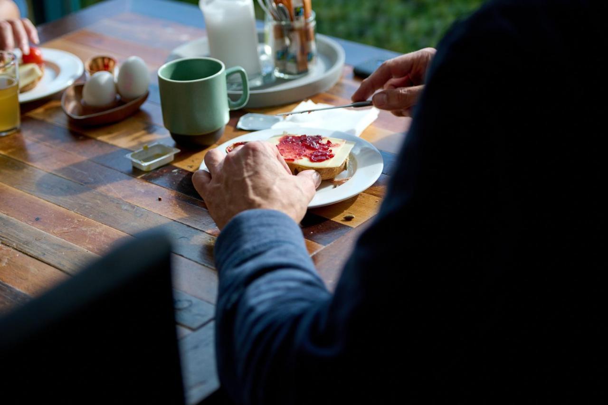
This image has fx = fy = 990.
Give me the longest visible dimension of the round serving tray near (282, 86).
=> Approximately 0.26 metres.
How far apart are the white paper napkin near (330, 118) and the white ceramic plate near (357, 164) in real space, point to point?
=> The distance is about 0.15 metres.
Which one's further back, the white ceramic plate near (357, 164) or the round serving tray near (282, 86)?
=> The round serving tray is the more distant one.
